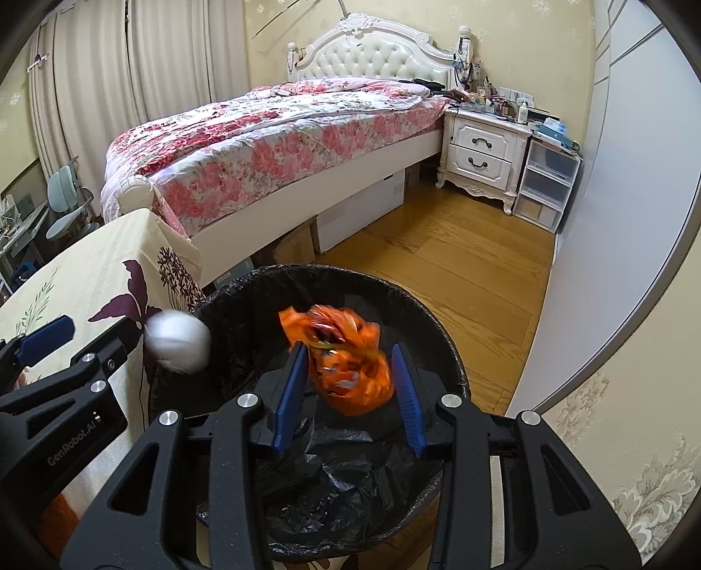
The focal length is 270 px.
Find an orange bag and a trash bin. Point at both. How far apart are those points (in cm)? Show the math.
Orange bag: at (349, 368), depth ≈ 11.0 cm
Trash bin: at (371, 472), depth ≈ 19.1 cm
Difference across the image ≈ 12.7 cm
Depth difference = 19.1 - 11.0 = 8.1 cm
Total distance = sqrt(difference across the image^2 + depth difference^2) = sqrt(12.7^2 + 8.1^2) = 15.1 cm
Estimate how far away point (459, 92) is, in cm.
133.4
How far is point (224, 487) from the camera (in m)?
0.043
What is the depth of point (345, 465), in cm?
22.9
